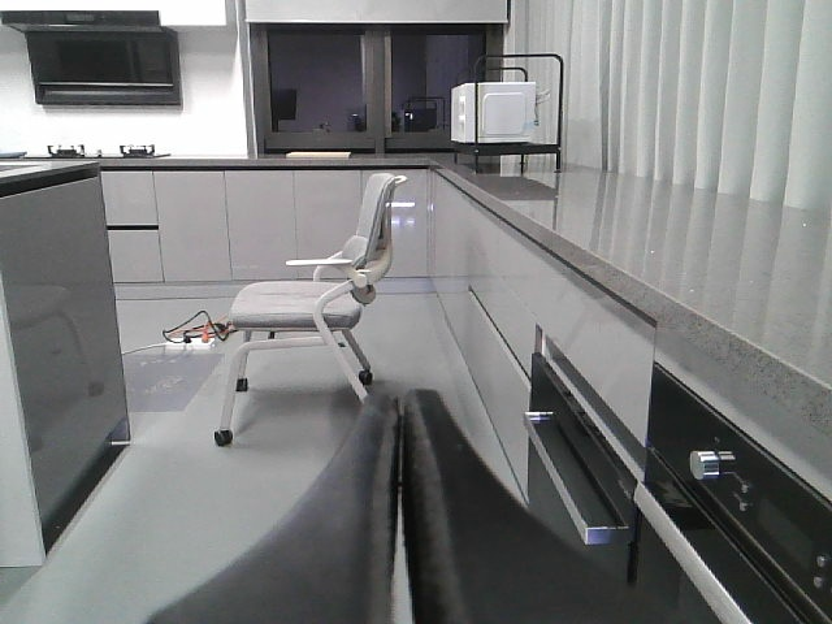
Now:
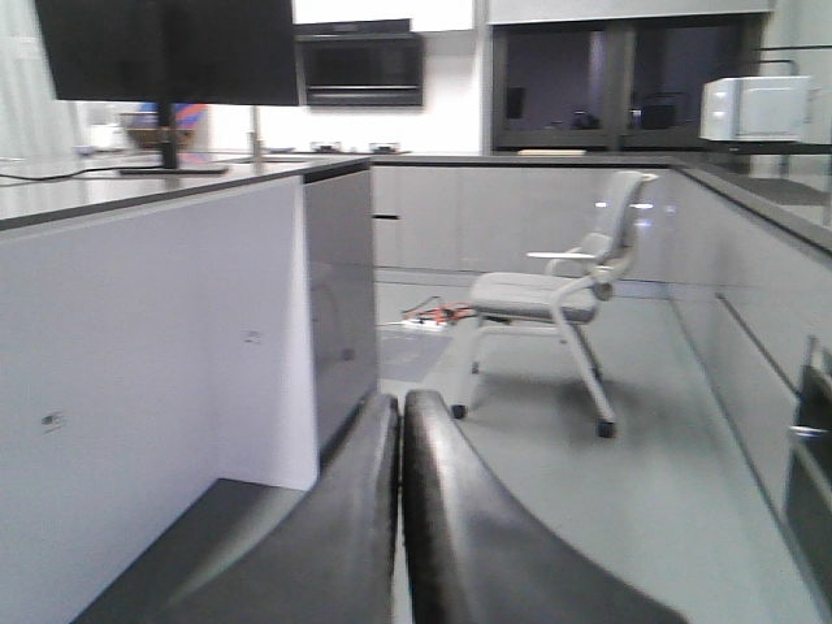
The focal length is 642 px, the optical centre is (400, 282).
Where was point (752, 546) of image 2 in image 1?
hidden
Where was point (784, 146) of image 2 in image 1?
[519, 147]
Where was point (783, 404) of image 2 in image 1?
[520, 390]
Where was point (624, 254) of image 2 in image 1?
[381, 256]
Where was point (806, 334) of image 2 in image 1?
[534, 323]
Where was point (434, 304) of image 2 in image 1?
[202, 320]
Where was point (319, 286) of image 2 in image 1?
[25, 317]
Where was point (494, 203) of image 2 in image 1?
[264, 207]
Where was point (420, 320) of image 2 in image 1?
[186, 339]
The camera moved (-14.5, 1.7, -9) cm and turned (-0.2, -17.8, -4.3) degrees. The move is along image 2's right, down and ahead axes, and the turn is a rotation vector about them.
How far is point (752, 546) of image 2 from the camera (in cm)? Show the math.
Same point in image 1: hidden, so can't triangulate
Depth ≈ 158.0 cm
